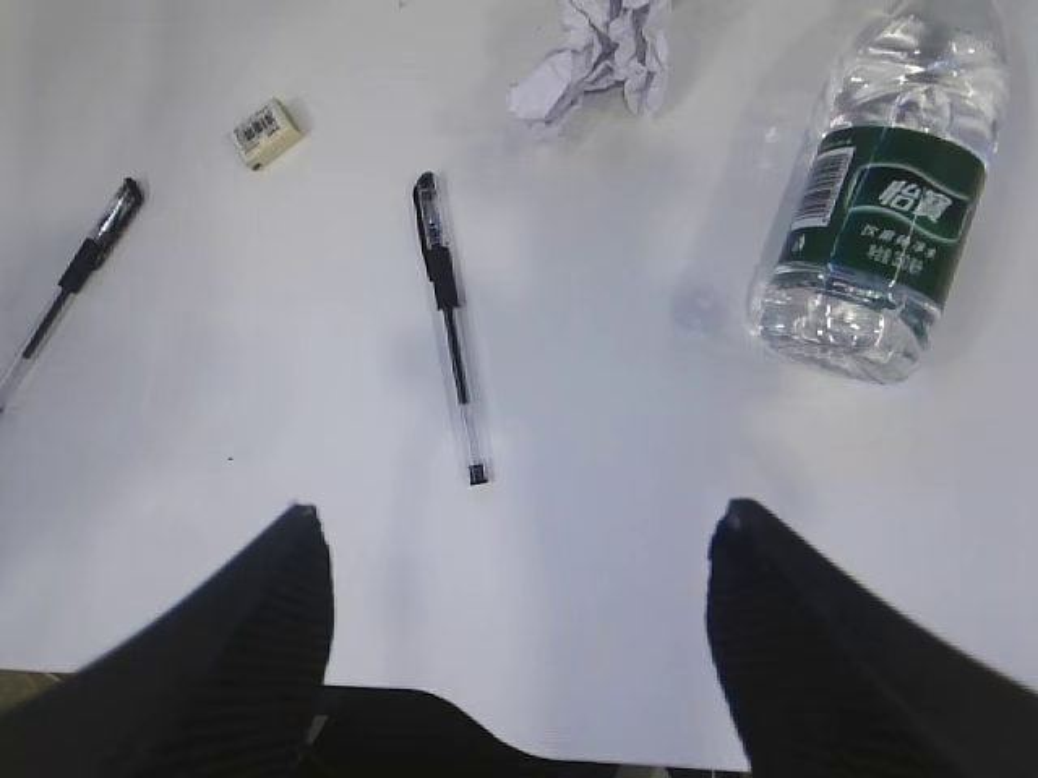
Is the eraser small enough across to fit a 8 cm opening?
Yes
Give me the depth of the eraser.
Around 40.6 cm
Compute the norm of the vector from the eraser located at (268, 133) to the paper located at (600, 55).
Around 17.6 cm
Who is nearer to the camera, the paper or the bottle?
The bottle
